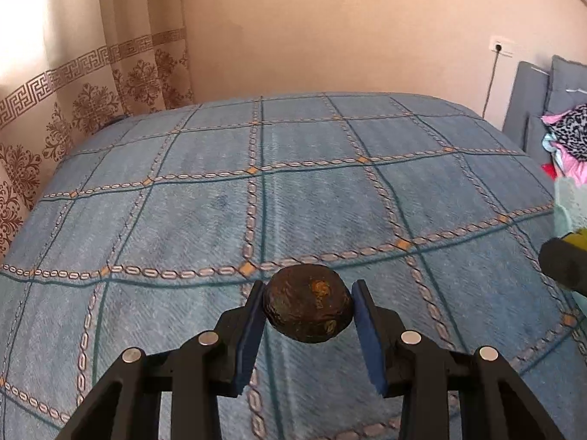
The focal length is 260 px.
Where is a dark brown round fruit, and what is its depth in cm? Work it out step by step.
Pixel: (308, 304)
Edge pixels: (264, 303), (353, 303)
Apparent size = 353 - 264 = 89 px
Real size ≈ 3.7 cm
Distance = focal length * real size / apparent size = 260 * 3.7 / 89 = 10.8 cm
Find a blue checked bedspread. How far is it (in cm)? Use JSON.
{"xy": [152, 229], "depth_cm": 21.3}
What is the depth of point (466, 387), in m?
0.061
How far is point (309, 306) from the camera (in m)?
0.101
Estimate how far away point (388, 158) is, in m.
0.302
